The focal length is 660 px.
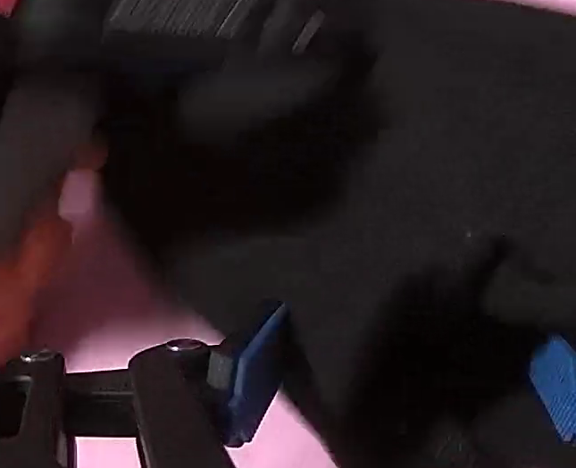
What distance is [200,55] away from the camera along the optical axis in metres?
0.179

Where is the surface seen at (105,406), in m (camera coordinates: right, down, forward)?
(-0.026, 0.025, 0.091)

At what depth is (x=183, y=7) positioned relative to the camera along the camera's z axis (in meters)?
0.177

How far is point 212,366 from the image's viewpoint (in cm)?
10.5

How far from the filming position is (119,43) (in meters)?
0.175

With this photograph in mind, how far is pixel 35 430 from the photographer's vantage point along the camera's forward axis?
0.075 metres

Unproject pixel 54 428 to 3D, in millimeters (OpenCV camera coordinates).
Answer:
(-29, 24, 77)

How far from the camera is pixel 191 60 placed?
0.590 ft

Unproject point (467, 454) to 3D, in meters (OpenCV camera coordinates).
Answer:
(0.035, 0.046, 0.130)

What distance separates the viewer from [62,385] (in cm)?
8.9

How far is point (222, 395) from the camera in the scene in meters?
0.101

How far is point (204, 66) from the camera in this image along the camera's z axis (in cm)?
18.2
